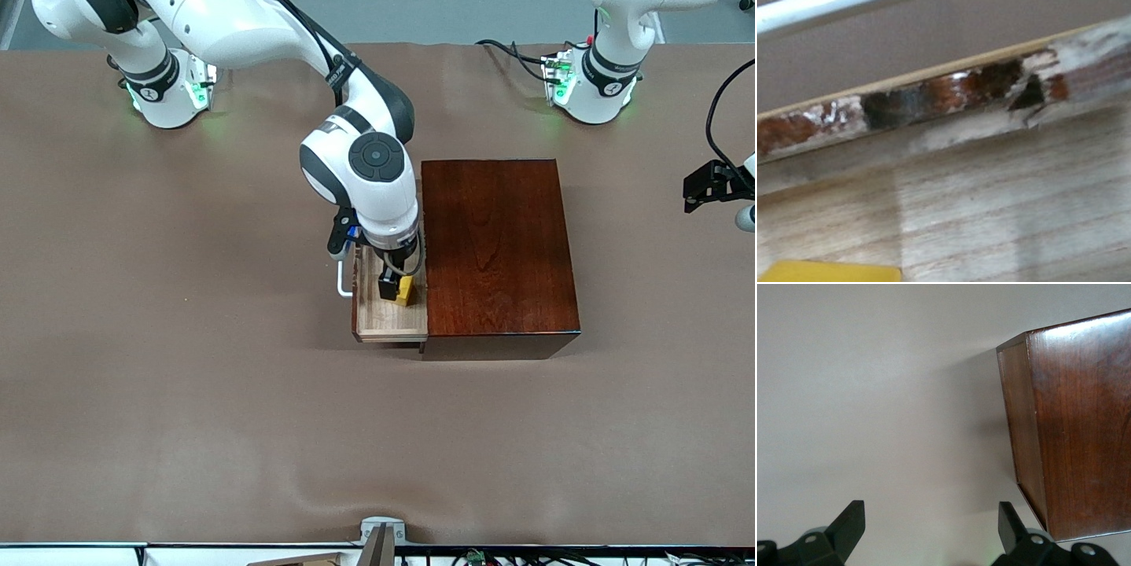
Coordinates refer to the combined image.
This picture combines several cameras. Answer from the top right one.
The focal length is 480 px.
What is the distance between the camera and the spot at (773, 179)? -> 13.4cm
Estimate, in the real 3D scene, the distance from the spot at (1097, 116) to the spot at (783, 61). -> 18.7cm
How far back from the lens is the spot at (783, 61)? -> 28.1cm
The spot at (769, 133) from the spot at (877, 272), distance? -> 8.4cm
